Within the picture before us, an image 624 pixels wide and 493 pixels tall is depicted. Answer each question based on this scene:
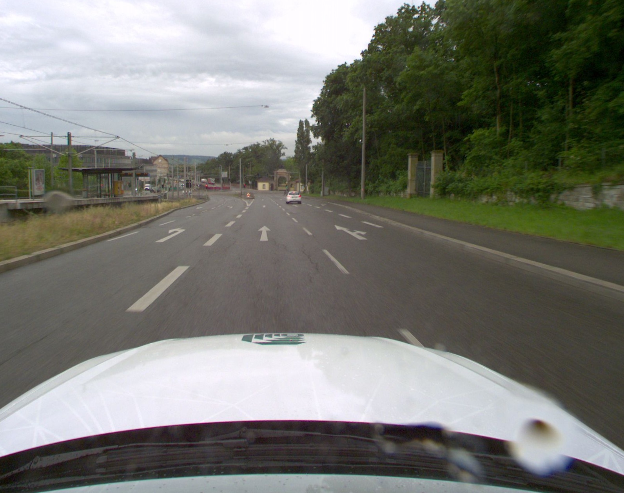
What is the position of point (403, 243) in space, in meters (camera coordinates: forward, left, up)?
(11.51, -2.57, 0.14)

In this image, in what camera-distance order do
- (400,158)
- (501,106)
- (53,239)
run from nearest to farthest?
(53,239)
(501,106)
(400,158)

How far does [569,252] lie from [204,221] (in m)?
16.4

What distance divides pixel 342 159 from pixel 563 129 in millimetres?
32612

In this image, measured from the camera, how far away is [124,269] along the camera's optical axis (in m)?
7.60

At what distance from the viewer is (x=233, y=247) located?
10.7 m

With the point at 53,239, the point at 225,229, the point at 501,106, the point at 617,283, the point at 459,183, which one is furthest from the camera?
the point at 501,106

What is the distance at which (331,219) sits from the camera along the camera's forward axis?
20983 millimetres

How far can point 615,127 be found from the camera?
1739 cm

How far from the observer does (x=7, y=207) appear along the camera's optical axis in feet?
63.7

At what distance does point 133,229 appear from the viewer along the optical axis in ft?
50.6

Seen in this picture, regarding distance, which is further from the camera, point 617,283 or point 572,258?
point 572,258

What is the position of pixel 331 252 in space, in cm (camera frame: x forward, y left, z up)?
(981, -41, -11)

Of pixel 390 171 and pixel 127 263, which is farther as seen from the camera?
pixel 390 171

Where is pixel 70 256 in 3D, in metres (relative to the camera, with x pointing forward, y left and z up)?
(9.23, 6.23, -0.26)

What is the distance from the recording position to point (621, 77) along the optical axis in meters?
17.6

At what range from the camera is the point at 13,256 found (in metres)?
8.03

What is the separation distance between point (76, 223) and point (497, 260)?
42.3 ft

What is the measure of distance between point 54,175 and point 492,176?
70.1m

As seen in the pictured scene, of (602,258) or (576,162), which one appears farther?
(576,162)

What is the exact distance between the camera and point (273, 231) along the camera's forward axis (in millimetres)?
14984

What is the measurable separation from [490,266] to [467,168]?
19766mm

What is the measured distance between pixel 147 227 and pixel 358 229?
9575 mm
